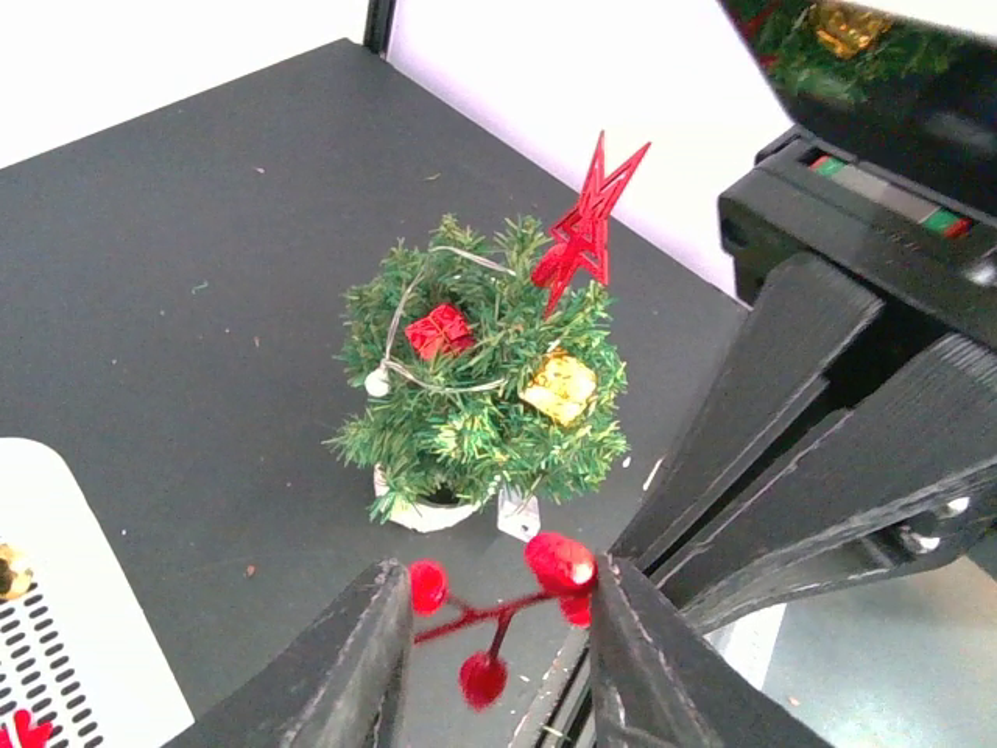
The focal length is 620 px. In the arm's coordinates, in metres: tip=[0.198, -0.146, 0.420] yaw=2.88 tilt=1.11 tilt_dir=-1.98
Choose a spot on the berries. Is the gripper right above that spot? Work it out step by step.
Berries: at (561, 564)
Spot straight below the gripper: below the picture
Gap right in the picture ≈ 0.010 m
Gap up in the picture ≈ 0.005 m
Picture right, in the arm's axes = (cos(yaw), sin(yaw)) = (cos(2.88), sin(2.88)) = (-0.966, 0.259)
Picture up, in the arm's axes = (-sin(yaw), cos(yaw)) = (-0.259, -0.966)
Move = gap right × picture right + gap up × picture up = 0.010 × (-0.966, 0.259) + 0.005 × (-0.259, -0.966) = (-0.011, -0.002) m
Target = tip + move = (0.198, -0.146) + (-0.011, -0.002) = (0.187, -0.148) m
Length of the move = √((-0.011)² + (-0.002)²) = 0.011 m
Lined up (within 0.02 m)? 0.011 < 0.02, so yes
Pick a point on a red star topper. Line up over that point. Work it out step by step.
Red star topper: at (589, 218)
Spot straight below the gripper: below the picture
Gap right in the picture ≈ 0.058 m
Gap up in the picture ≈ 0.188 m
Picture right, in the arm's axes = (cos(yaw), sin(yaw)) = (cos(2.88), sin(2.88)) = (-0.966, 0.259)
Picture up, in the arm's axes = (-sin(yaw), cos(yaw)) = (-0.259, -0.966)
Move = gap right × picture right + gap up × picture up = 0.058 × (-0.966, 0.259) + 0.188 × (-0.259, -0.966) = (-0.105, -0.167) m
Target = tip + move = (0.198, -0.146) + (-0.105, -0.167) = (0.093, -0.313) m
Length of the move = √((-0.105)² + (-0.167)²) = 0.197 m
Lined up already (within 0.02 m)? 0.197 ≥ 0.02, so no
